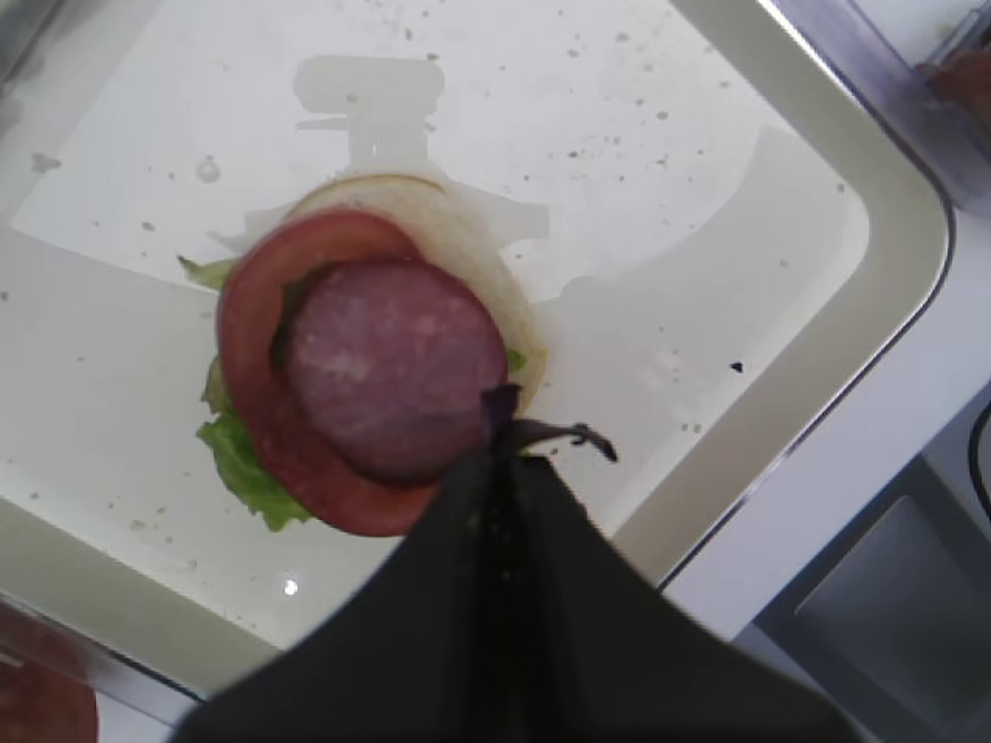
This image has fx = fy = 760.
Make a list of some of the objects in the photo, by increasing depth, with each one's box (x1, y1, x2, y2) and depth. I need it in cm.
pink ham slice: [286, 259, 508, 484]; 18.7 cm
green lettuce leaf: [178, 255, 238, 291]; 19.5 cm
green lettuce leaf: [201, 358, 234, 413]; 19.5 cm
red tomato slice: [218, 209, 437, 536]; 19.6 cm
green lettuce leaf: [197, 410, 311, 532]; 20.6 cm
white bread bun: [286, 175, 547, 412]; 20.7 cm
green lettuce leaf: [506, 348, 526, 373]; 21.1 cm
white tray: [0, 0, 946, 690]; 23.6 cm

